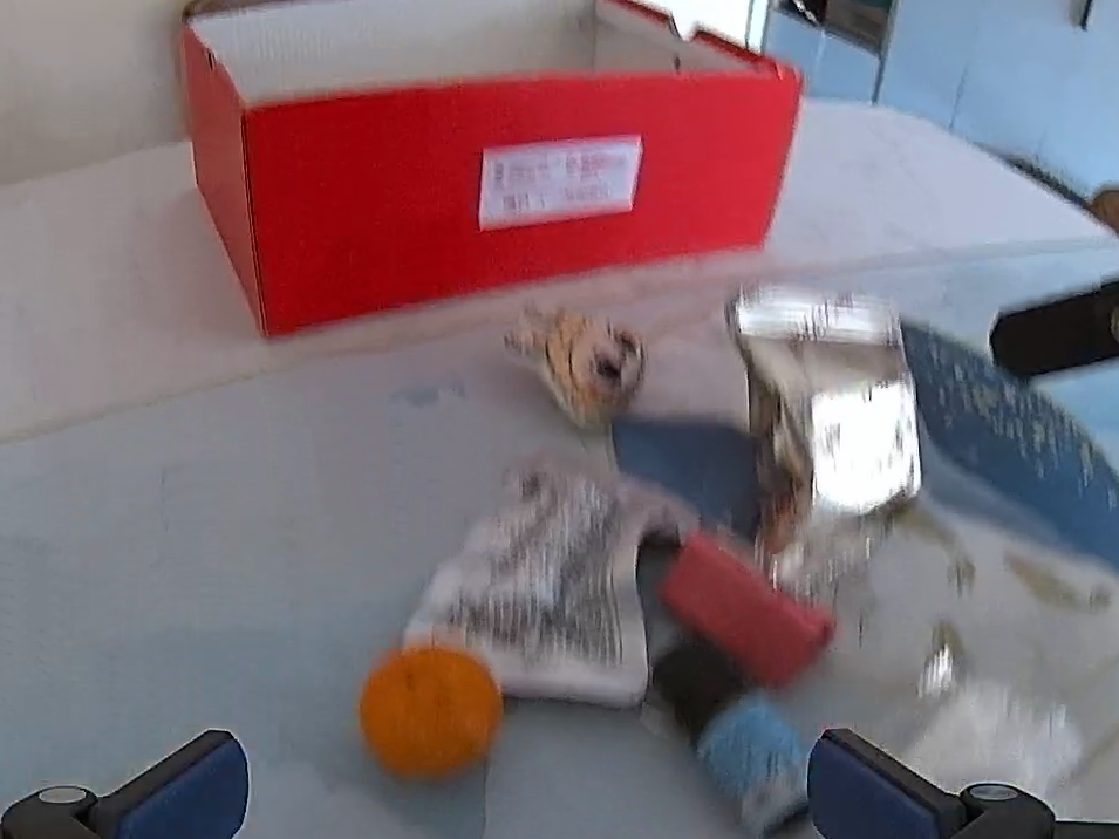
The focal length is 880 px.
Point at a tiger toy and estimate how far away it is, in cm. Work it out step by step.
Location: (581, 359)
Opposite edges: (547, 312), (628, 407)
Size in the image = √((628 − 547)² + (407 − 312)²) = 125 px
Physical size ≈ 5.0 cm
Distance from the camera = focal length × physical size / size in the image = 880 × 5.0 / 125 = 35.2 cm
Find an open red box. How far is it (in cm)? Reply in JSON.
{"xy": [493, 183], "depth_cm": 35.8}
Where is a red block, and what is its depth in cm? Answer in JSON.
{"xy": [745, 622], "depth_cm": 25.0}
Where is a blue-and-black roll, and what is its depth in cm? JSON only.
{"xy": [745, 745], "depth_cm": 21.4}
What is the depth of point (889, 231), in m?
0.503
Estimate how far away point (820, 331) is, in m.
0.287
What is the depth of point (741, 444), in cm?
33.5
